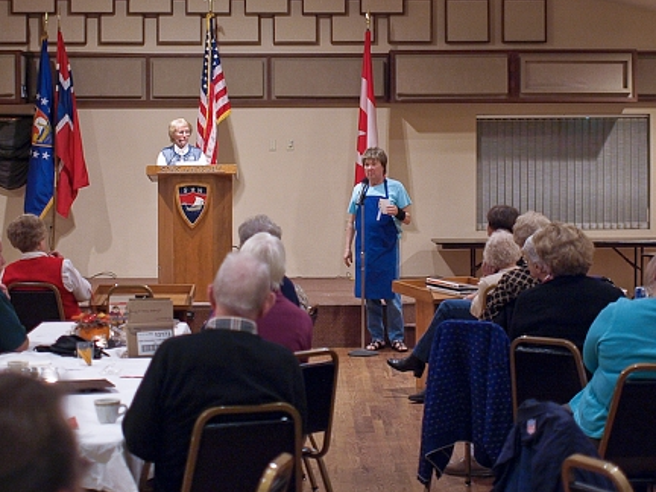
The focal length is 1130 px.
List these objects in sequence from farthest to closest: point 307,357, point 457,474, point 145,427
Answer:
1. point 457,474
2. point 307,357
3. point 145,427

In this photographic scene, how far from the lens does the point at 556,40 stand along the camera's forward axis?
434 inches

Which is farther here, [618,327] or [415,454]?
[415,454]

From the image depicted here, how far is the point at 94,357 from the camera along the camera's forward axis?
4504 millimetres

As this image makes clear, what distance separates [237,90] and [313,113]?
0.77m

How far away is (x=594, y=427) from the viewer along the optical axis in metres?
3.78

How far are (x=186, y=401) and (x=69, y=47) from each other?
8499 millimetres

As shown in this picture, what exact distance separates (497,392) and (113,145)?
7.22 m

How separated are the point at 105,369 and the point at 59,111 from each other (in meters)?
6.80

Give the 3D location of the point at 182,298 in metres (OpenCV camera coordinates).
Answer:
(-0.84, 0.30, 6.65)

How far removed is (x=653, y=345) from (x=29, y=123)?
8.51m

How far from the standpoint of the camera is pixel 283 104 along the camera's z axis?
11099 mm

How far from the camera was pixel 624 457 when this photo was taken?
3.71m

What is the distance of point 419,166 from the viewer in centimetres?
1116

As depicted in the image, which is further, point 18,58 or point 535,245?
point 18,58

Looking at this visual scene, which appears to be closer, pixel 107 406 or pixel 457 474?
pixel 107 406

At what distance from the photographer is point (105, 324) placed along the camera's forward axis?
16.1 ft

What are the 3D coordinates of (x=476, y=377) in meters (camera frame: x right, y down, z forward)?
(0.62, 0.55, 4.75)

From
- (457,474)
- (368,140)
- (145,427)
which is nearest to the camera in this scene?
(145,427)

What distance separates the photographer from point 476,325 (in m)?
4.73

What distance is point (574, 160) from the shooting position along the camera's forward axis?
1111 cm

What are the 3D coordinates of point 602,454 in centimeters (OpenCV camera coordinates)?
(88, 67, 365)

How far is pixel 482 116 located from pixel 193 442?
8.38m
